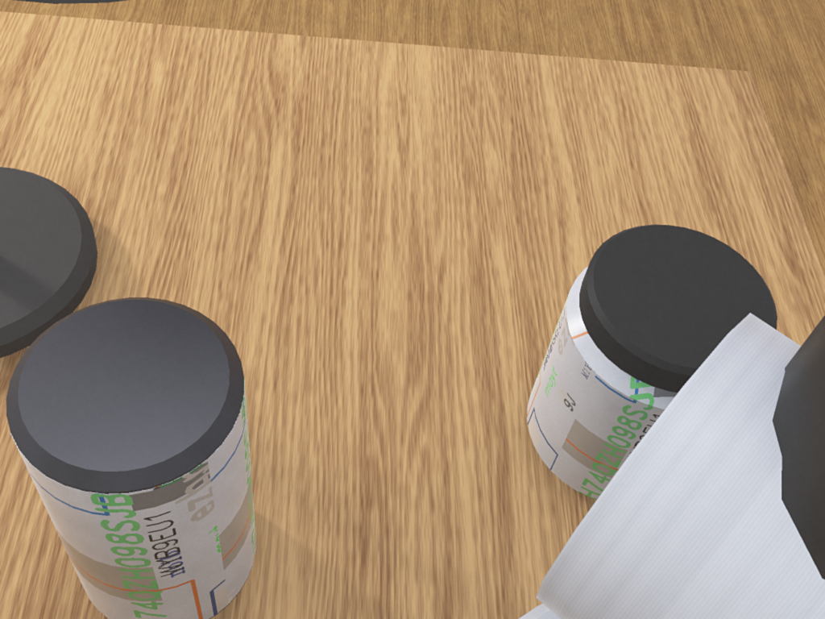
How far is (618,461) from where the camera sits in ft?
1.184

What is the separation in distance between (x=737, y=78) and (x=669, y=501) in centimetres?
47.8

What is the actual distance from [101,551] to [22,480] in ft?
0.363

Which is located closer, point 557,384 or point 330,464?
point 557,384

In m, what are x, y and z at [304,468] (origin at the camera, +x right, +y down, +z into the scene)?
(-0.045, 0.066, 0.389)

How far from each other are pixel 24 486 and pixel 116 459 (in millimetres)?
146

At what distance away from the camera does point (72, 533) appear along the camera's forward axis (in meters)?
0.279

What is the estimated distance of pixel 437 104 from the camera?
53.9 centimetres

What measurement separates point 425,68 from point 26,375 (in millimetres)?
356

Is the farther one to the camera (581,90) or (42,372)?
(581,90)

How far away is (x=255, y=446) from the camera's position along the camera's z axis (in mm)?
392

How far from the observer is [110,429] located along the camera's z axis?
0.255 m

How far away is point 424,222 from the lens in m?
0.481

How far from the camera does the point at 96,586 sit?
31.1cm

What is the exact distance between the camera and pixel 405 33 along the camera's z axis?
6.132 feet

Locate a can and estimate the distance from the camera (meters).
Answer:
(141, 454), 0.251 meters

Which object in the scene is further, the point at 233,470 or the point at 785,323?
the point at 785,323

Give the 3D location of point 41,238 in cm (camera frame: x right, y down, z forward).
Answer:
(-16.9, -3.2, 42.5)
